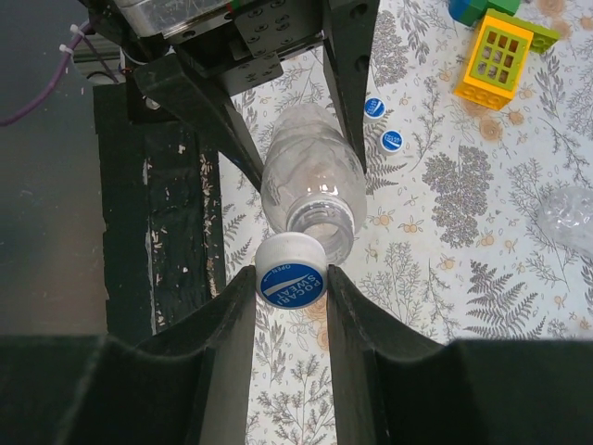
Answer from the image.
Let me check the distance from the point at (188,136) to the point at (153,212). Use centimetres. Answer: 10.5 cm.
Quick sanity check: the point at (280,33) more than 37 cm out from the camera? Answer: No.
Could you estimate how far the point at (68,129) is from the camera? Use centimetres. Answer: 45.1 cm.
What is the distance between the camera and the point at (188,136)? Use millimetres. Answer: 459 mm.
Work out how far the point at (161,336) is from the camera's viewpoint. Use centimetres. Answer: 7.7 cm.
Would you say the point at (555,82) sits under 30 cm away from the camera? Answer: No.
